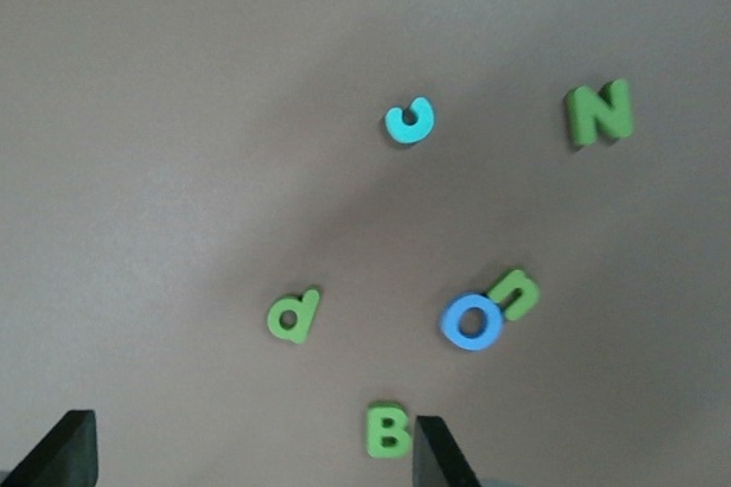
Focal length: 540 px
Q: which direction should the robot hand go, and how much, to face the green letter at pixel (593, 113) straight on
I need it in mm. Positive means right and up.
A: (177, 119)
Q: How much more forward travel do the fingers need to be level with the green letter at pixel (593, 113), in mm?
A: 141
